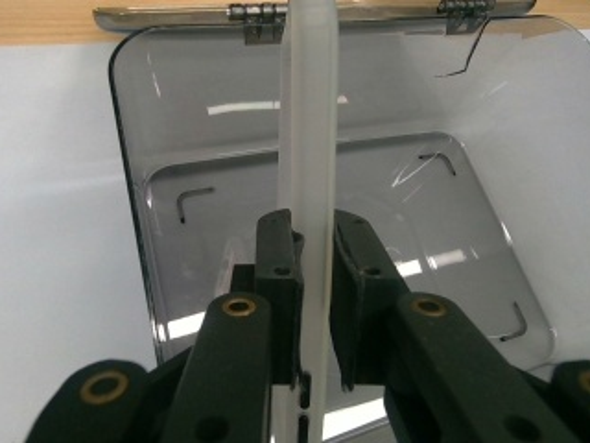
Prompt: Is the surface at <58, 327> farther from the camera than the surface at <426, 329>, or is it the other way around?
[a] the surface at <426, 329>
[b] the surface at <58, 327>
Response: b

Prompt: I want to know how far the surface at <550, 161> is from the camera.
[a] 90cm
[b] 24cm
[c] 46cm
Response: b

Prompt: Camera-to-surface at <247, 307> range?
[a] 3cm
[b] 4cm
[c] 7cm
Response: c

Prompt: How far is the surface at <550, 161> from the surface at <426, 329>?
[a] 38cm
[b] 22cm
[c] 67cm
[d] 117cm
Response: b

